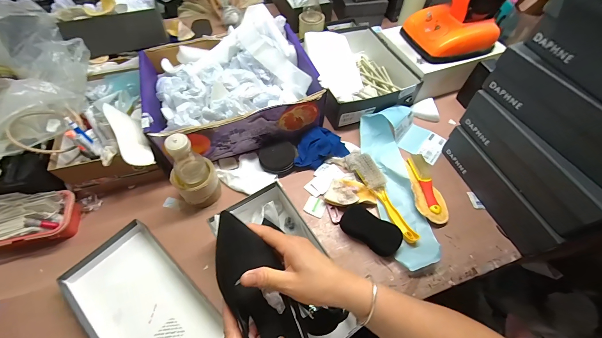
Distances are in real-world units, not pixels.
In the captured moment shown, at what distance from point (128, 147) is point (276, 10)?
0.847m

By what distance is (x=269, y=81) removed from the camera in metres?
0.698

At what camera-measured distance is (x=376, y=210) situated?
1.968 ft

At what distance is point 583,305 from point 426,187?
615 mm

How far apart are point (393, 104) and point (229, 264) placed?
23.17 inches

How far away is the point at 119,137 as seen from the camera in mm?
529

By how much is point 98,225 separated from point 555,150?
89.9cm

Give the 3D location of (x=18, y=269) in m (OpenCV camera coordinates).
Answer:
(-0.570, 0.202, 0.536)

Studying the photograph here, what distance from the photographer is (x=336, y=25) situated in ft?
3.105

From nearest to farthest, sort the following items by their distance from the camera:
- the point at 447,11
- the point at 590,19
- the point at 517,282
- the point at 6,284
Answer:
the point at 590,19 → the point at 6,284 → the point at 447,11 → the point at 517,282

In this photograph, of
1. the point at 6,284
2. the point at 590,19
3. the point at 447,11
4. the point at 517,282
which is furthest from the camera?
the point at 517,282

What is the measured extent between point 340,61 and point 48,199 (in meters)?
0.762

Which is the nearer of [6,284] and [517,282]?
[6,284]

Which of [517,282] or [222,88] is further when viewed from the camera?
[517,282]

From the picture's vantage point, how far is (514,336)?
747 mm

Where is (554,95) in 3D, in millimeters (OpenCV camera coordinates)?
(422, -122, 442)

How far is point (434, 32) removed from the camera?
27.21 inches

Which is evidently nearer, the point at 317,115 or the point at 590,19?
the point at 590,19

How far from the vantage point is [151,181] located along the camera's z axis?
0.641 meters

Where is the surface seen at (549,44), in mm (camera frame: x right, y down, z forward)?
(404, -202, 433)

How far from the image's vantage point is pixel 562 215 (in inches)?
18.00

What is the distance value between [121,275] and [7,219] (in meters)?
0.260

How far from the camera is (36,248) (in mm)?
554
